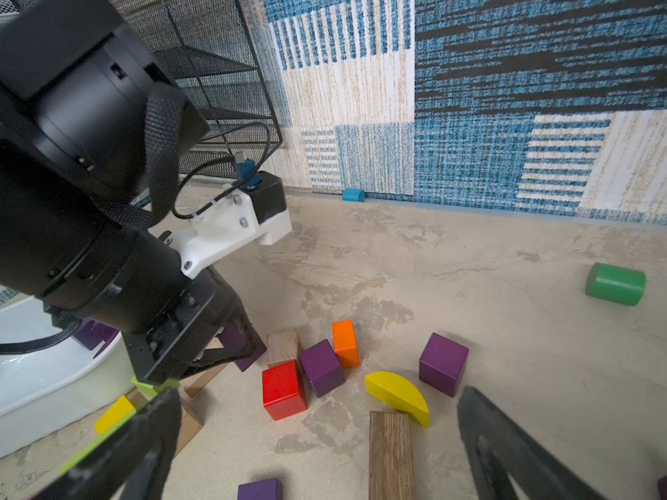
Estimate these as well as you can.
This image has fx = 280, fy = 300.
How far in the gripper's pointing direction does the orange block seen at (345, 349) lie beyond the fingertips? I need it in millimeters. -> approximately 124 mm
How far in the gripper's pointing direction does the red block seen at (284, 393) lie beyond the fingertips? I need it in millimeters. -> approximately 95 mm
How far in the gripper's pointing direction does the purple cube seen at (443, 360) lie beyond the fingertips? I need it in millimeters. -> approximately 101 mm
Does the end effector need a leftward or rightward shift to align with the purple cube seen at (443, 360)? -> right
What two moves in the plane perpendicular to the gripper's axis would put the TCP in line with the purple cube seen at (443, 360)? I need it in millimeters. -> right 96 mm, down 86 mm
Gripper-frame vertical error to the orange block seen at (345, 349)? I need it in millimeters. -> down 99 mm
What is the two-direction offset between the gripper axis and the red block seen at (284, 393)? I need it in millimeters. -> left 31 mm, down 116 mm
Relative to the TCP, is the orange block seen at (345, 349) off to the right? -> yes
